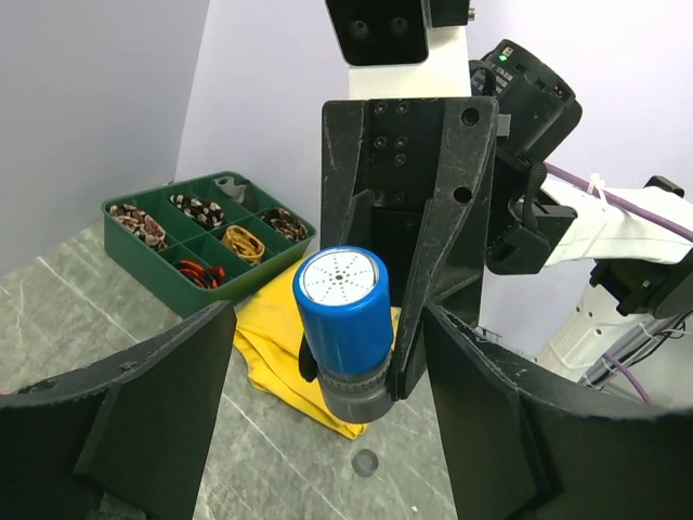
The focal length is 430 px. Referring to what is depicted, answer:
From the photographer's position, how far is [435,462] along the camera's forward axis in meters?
0.619

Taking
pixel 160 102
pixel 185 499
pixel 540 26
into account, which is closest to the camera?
pixel 185 499

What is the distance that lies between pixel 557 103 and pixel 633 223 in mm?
177

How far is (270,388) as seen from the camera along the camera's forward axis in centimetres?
58.2

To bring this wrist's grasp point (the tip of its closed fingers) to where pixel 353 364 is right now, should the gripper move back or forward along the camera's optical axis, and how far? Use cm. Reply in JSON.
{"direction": "back", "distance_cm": 2.4}

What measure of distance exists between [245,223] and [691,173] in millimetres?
761

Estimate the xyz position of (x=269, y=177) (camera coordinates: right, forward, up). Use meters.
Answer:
(-0.156, 0.870, 0.176)

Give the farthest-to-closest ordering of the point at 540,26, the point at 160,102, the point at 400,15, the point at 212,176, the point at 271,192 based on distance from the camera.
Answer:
the point at 271,192 → the point at 212,176 → the point at 160,102 → the point at 540,26 → the point at 400,15

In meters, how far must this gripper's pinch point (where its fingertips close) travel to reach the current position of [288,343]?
0.498

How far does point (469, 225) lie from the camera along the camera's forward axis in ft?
0.579

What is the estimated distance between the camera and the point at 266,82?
77.8cm

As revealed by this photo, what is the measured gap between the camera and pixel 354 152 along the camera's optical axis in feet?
0.612

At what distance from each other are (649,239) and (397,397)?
1.160 ft

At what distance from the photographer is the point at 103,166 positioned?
67.3 centimetres

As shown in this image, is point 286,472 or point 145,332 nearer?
point 286,472

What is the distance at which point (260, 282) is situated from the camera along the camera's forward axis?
71.6 centimetres

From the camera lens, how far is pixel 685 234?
375 millimetres

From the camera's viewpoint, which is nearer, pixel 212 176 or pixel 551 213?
pixel 551 213

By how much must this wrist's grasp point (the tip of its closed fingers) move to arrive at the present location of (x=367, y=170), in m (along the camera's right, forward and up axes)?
(0.016, 0.050, 0.061)

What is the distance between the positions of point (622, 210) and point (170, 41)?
2.281ft

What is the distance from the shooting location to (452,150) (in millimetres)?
171

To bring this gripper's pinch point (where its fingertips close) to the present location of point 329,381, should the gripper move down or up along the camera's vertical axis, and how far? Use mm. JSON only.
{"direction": "down", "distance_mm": 21}

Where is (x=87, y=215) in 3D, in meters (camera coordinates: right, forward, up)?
(-0.422, 0.687, 0.078)

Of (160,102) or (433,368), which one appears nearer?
(433,368)

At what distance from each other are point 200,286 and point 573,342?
517 mm

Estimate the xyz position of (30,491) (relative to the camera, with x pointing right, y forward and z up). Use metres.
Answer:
(-0.044, 0.059, -0.032)

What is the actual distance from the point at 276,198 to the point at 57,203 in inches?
15.52
